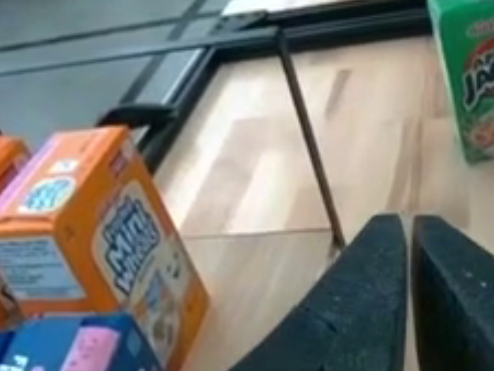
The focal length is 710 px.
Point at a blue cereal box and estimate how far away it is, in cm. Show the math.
Pixel: (80, 354)
Edge pixels: (6, 355), (151, 352)
Size in pixels = √((151 − 6)² + (355 − 352)²) = 145 px
Real size ≈ 4.4 cm
Distance = focal length × real size / size in pixels = 710 × 4.4 / 145 = 21.5 cm
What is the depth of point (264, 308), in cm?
38.8
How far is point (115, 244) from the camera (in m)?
0.323
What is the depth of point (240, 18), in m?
0.815
